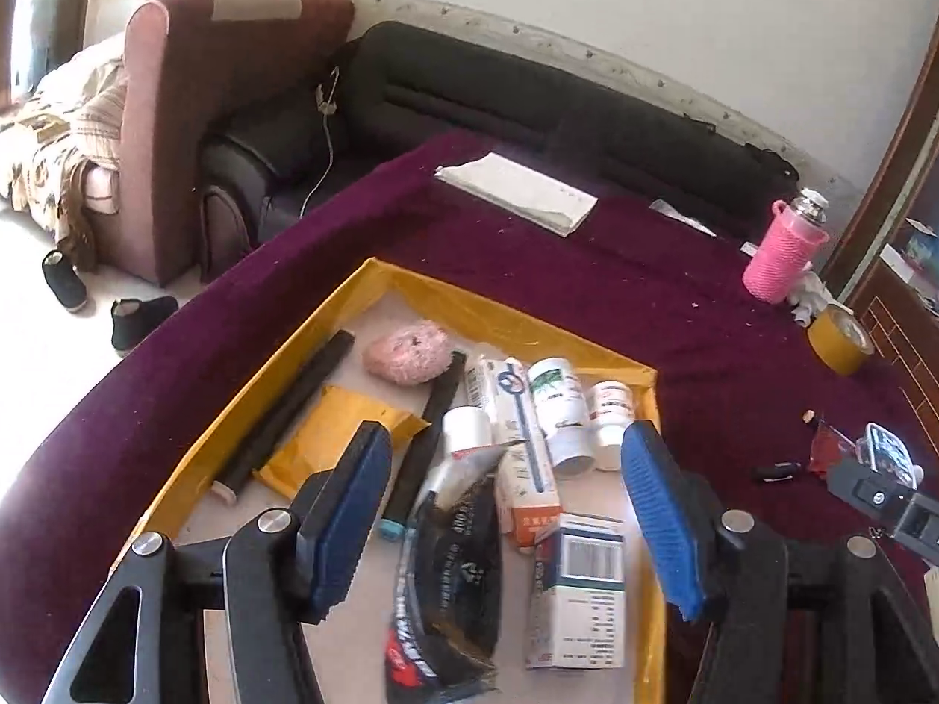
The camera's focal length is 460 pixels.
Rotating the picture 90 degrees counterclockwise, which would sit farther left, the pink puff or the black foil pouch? the pink puff
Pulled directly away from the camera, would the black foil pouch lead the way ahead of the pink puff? no
